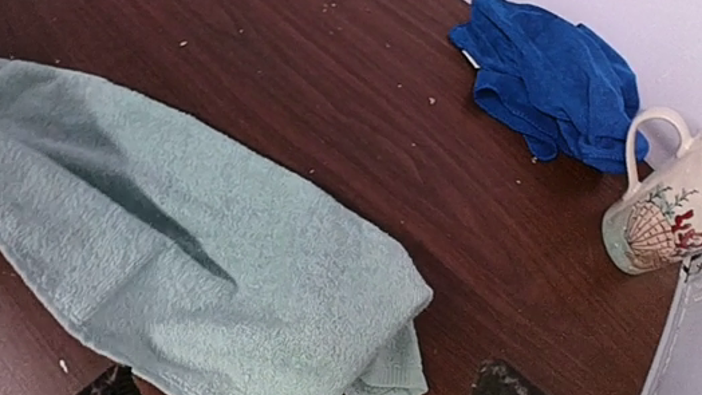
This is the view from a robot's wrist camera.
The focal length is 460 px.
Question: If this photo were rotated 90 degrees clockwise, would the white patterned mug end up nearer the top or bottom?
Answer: bottom

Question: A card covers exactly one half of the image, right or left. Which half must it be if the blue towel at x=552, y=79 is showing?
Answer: left

